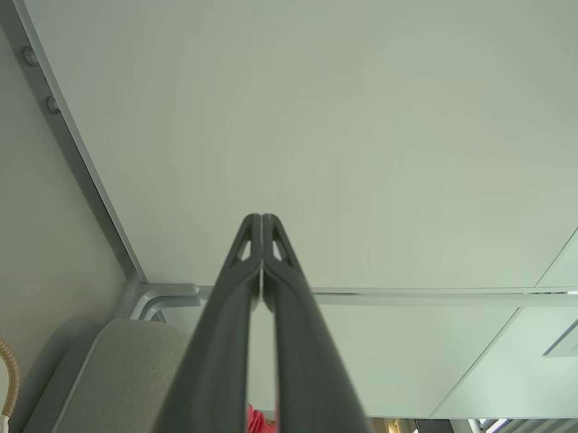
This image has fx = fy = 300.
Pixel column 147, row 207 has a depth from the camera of sixty-nine centimetres.
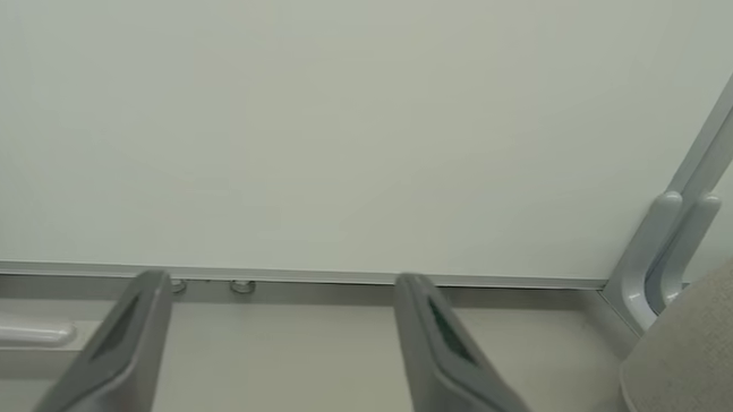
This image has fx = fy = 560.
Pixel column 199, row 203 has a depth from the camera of sixty-seven centimetres.
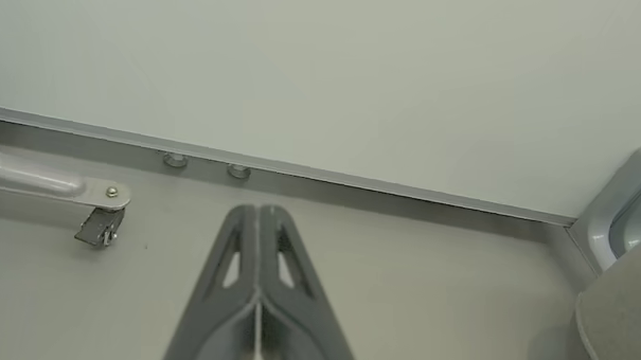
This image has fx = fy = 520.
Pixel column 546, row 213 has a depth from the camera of ninety centimetres.
